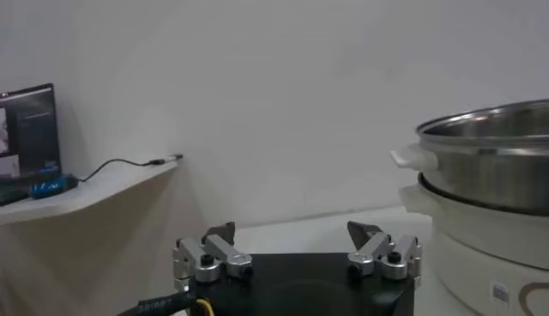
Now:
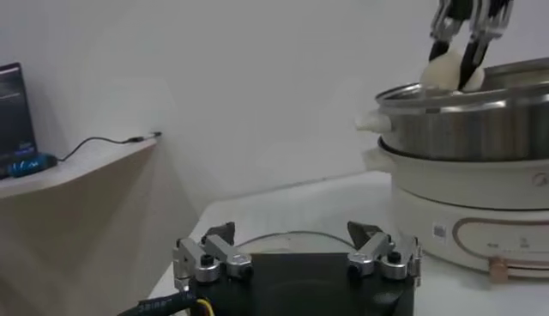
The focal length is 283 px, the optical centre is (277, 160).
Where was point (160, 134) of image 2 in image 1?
[182, 157]
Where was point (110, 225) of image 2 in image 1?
[125, 247]
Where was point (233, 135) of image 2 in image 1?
[256, 160]
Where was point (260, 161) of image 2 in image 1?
[282, 188]
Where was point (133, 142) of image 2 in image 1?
[154, 164]
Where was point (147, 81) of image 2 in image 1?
[172, 103]
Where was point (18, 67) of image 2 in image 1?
[51, 87]
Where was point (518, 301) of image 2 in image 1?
out of view
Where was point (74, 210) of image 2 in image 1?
[91, 230]
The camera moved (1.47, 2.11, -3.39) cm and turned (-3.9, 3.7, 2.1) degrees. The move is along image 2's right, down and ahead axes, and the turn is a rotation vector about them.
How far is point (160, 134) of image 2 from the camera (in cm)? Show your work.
Match in image 1: (182, 157)
Lens distortion: small
With the camera's turn undone = (182, 157) rotated by (3.9, -3.7, -2.1) degrees = (160, 141)
Shift in y = 141 - 134 = 7 px, too small to triangulate
Depth by eye ≈ 76.2 cm
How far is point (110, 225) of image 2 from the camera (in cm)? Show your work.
Match in image 1: (125, 247)
Lens distortion: small
With the camera's turn undone = (125, 247) rotated by (3.9, -3.7, -2.1) degrees = (107, 235)
Shift in y = 235 - 225 = 10 px
Pixels from centre = 235 - 160 = 75 px
Depth = (focal length · move down - pixels from centre · move ahead) / shift = (283 · 2.11 - 75 · (-3.39)) / 10 = (597.13 - (-254.25)) / 10 = 851.38 / 10 = 85.1 cm
